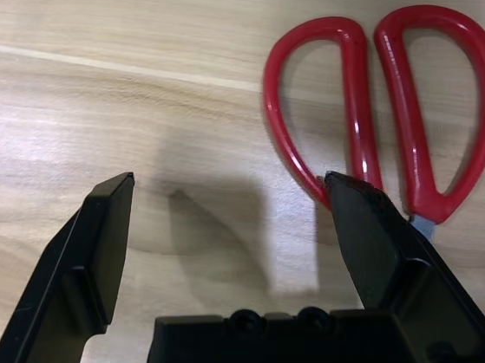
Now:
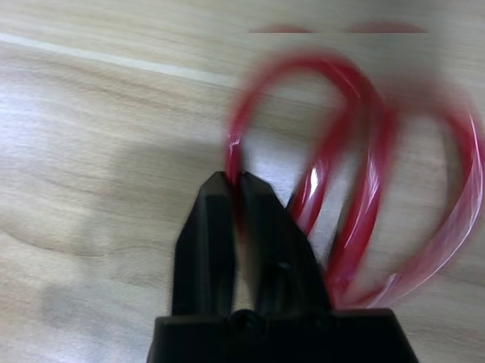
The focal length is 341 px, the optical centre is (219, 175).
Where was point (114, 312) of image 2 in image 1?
hidden
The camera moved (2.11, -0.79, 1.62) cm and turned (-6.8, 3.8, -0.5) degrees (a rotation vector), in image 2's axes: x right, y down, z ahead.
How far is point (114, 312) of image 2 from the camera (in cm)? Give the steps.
In image 1: hidden, so can't triangulate
Depth ≈ 13.8 cm
